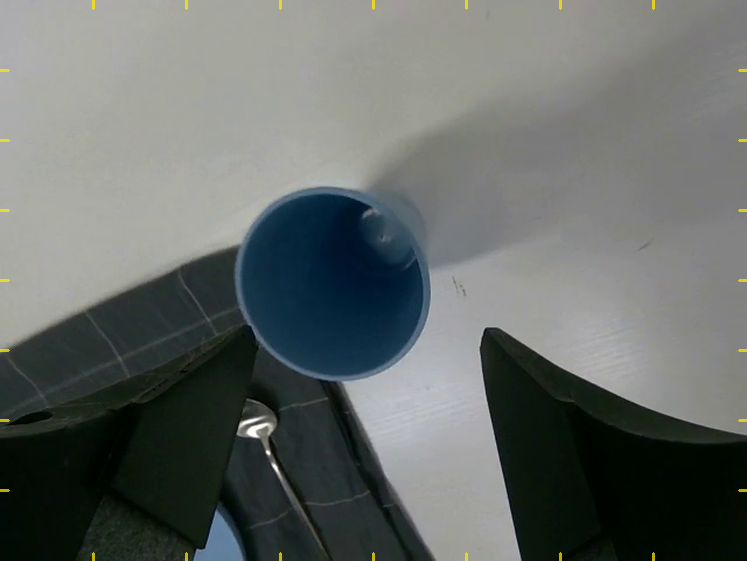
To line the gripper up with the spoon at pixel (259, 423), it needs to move 9 cm to the left.
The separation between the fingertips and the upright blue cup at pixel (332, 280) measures 14 cm.
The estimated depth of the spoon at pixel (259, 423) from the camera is 37 cm.
